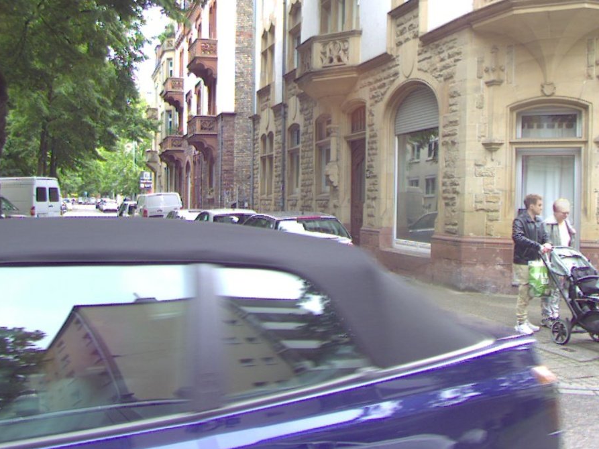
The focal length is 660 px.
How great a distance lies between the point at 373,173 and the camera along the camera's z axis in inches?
591

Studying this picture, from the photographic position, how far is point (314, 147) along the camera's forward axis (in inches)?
740

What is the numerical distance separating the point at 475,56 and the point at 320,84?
5696 millimetres

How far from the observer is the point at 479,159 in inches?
454

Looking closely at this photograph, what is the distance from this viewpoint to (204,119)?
31.9 meters

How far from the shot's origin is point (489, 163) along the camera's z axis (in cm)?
1150

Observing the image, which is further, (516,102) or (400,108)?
(400,108)

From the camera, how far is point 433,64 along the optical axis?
12.5 m

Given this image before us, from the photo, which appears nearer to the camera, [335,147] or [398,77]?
[398,77]

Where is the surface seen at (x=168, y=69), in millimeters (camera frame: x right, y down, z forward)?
(-9976, -11382, 49331)

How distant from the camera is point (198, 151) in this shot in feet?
117

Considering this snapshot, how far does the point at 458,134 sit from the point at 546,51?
1870 millimetres

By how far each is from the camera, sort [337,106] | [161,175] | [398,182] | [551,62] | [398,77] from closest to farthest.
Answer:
[551,62], [398,77], [398,182], [337,106], [161,175]

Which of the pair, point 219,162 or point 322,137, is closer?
point 322,137

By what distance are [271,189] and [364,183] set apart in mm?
7451

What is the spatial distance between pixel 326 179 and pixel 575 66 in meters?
7.51

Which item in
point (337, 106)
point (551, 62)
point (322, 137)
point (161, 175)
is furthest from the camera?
point (161, 175)

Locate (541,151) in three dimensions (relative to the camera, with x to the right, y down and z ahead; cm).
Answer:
(419, -123, 1182)

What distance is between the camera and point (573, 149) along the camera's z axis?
11.4 m

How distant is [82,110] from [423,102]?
22.9 metres

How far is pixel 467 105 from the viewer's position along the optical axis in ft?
38.0

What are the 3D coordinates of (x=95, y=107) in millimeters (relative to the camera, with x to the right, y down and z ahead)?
(-10172, -5619, 32096)

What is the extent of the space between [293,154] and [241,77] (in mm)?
10869
